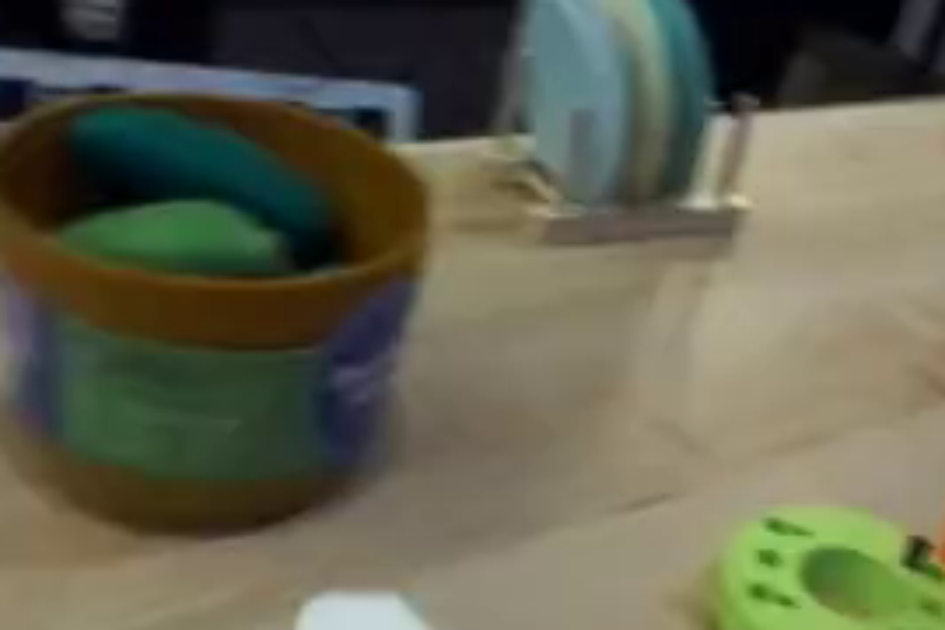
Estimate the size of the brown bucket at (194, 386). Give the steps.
Physical size ≈ 12.0 cm
Edges: (1, 311), (407, 311)
Size in pixels = 407 - 1 = 406 px
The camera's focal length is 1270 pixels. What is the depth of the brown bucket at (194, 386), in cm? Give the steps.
Depth = focal length * physical size / size in pixels = 1270 * 12.0 / 406 = 37.5 cm
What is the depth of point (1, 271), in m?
0.38
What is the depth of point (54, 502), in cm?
41.6
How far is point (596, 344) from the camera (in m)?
0.57
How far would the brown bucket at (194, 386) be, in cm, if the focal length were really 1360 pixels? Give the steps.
Depth = focal length * physical size / size in pixels = 1360 * 12.0 / 406 = 40.2 cm
